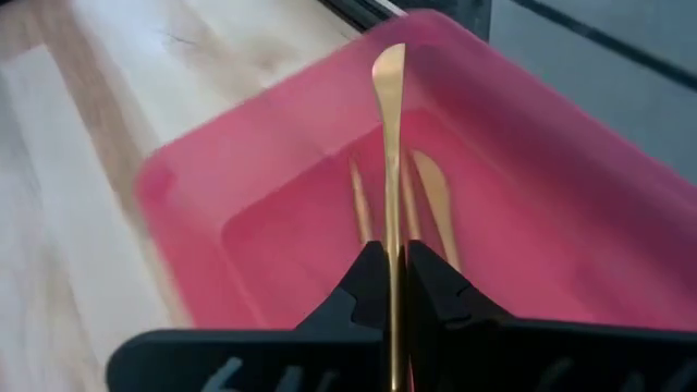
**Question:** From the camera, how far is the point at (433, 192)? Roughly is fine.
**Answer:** 8 inches.

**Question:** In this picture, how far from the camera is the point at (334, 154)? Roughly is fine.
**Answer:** 9 inches.

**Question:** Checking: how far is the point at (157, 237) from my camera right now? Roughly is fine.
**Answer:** 9 inches.

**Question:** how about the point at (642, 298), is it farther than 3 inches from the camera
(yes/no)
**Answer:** Yes.

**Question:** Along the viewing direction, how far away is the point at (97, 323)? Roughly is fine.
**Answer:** 8 inches.

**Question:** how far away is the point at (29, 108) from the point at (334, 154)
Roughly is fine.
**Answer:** 11 inches.

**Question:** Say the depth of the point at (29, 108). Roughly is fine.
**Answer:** 12 inches.

